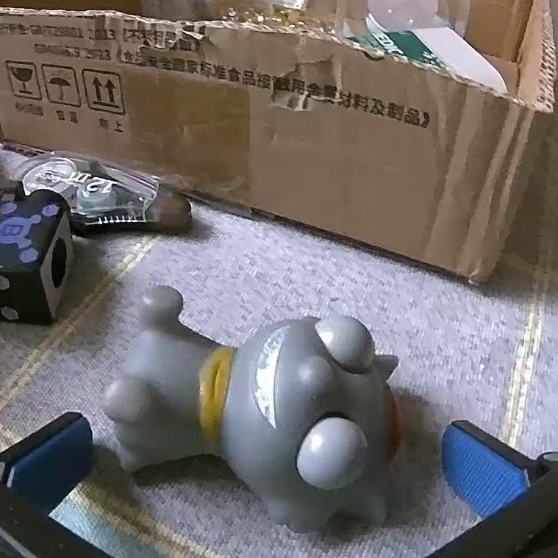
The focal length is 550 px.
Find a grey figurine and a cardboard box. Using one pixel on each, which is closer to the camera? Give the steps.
Grey figurine: pixel (297, 408), depth ≈ 10.9 cm
Cardboard box: pixel (387, 153), depth ≈ 17.2 cm
Comparison: 10.9 < 17.2
Closer to the camera: grey figurine
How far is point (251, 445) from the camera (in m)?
0.110
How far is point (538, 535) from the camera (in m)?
0.065
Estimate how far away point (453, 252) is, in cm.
18.7
